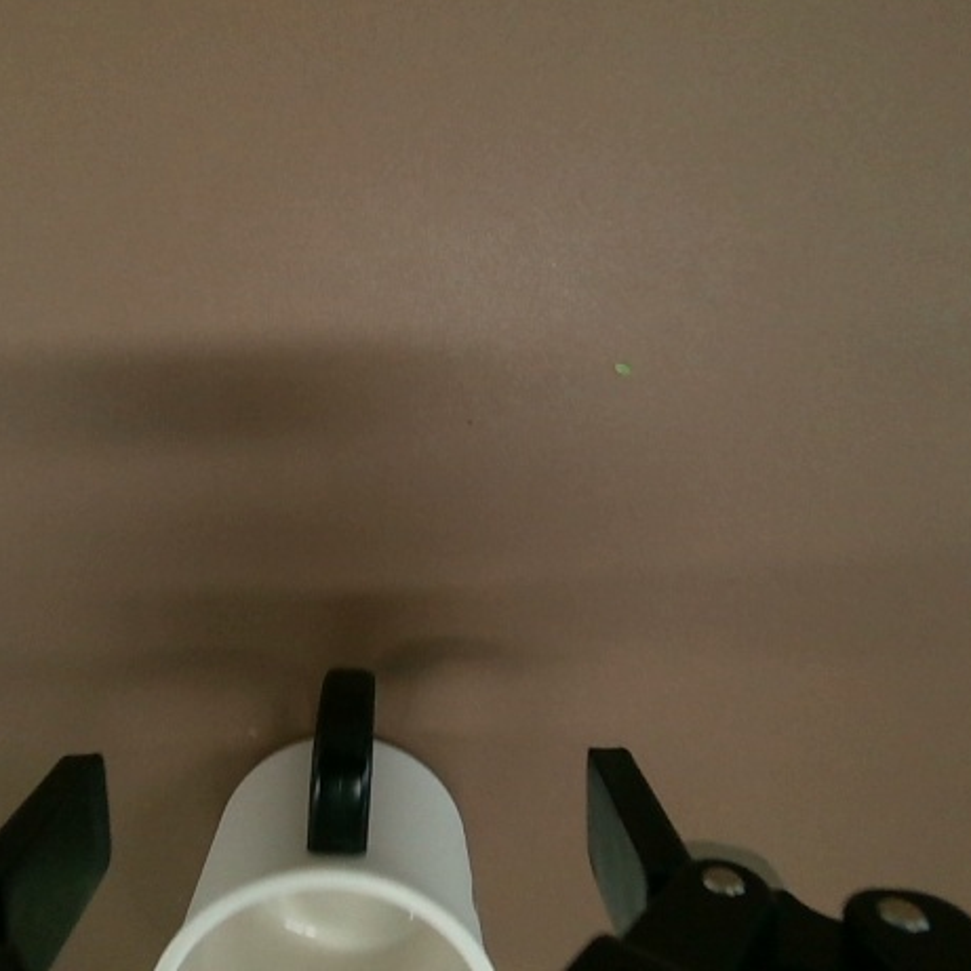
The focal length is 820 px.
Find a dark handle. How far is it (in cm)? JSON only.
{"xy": [342, 748], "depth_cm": 22.8}
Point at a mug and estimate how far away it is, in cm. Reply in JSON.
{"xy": [338, 866], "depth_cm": 21.4}
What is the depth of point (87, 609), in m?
0.28
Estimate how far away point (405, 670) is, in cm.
28.3
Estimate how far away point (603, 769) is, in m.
0.14
